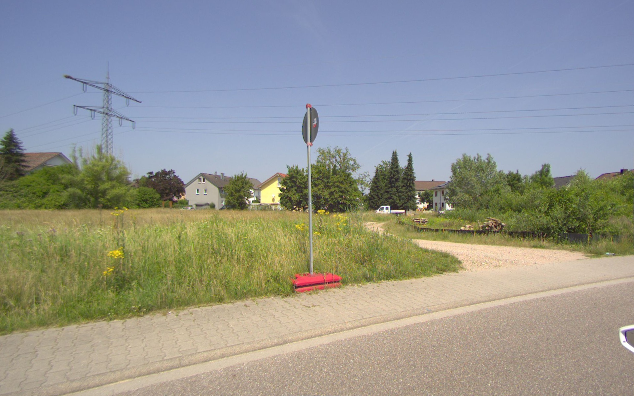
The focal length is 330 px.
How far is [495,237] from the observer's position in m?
12.3

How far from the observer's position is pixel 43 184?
4872cm

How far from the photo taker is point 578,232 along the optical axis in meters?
11.1

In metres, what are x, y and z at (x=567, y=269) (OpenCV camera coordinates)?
(5.29, 1.42, 6.94)

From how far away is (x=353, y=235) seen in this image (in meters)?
7.95

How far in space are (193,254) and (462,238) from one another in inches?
426

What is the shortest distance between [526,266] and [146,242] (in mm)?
7870

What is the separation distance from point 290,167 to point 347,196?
449 inches

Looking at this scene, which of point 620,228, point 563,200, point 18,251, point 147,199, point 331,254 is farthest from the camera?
point 147,199

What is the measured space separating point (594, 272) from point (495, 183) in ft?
110

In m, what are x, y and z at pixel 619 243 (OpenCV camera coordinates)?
(9.40, 1.30, 10.16)

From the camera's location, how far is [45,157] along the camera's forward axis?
62389mm

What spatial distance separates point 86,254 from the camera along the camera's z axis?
4469 mm

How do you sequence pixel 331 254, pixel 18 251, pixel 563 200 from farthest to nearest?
1. pixel 563 200
2. pixel 331 254
3. pixel 18 251

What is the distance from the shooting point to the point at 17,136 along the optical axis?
50.2 metres

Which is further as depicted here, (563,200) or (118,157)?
(118,157)

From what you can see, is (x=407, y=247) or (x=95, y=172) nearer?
(x=407, y=247)

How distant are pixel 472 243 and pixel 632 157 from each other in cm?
1203

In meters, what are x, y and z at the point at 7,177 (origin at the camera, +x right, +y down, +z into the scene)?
(-46.82, -3.40, 48.84)

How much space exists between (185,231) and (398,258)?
13.9 feet

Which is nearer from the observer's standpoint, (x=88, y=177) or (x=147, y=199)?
(x=88, y=177)

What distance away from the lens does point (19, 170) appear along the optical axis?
50.8m

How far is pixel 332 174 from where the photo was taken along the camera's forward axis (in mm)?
56585
